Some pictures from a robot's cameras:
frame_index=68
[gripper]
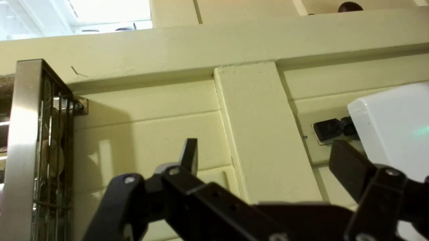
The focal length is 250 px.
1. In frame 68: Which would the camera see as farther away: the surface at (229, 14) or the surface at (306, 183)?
the surface at (229, 14)
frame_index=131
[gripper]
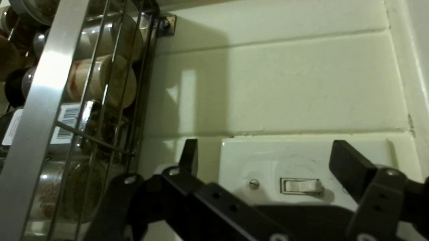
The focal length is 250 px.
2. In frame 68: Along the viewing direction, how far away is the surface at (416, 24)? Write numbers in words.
forty-seven centimetres
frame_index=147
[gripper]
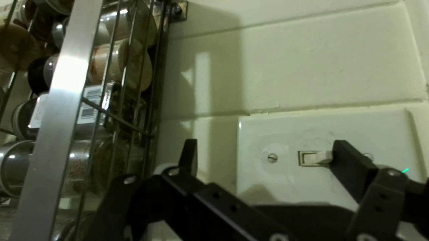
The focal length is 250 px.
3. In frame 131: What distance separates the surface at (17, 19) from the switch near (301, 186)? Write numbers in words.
thirty centimetres
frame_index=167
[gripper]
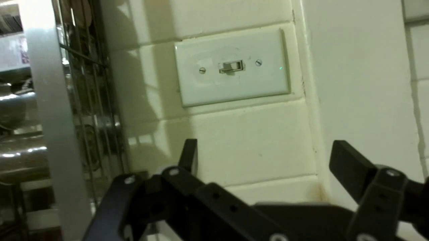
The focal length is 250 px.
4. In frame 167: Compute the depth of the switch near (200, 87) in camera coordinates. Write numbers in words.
twenty-six centimetres
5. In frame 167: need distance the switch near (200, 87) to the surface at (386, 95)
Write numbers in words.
eighteen centimetres
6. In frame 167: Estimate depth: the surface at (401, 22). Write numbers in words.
twenty-four centimetres
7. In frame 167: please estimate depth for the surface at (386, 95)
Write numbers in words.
twenty-four centimetres
